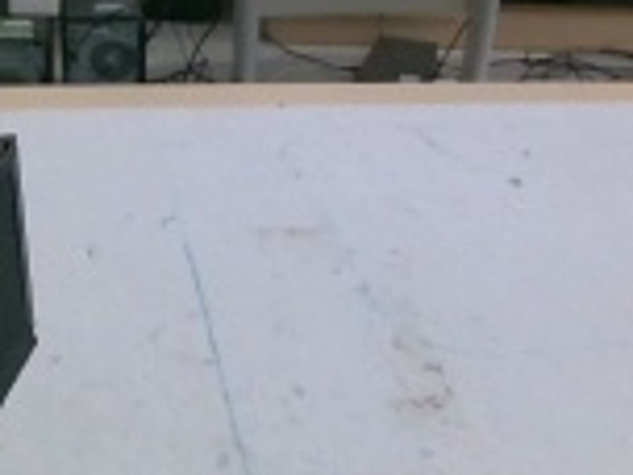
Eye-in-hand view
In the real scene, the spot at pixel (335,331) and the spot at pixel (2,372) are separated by 18.8 centimetres, point to point.
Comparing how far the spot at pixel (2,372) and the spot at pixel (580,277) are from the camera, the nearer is the spot at pixel (2,372).
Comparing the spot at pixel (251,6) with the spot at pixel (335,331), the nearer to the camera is the spot at pixel (335,331).
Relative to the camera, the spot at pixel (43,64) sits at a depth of 144.6 centimetres.
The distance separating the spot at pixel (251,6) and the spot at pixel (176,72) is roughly 52.9 centimetres.
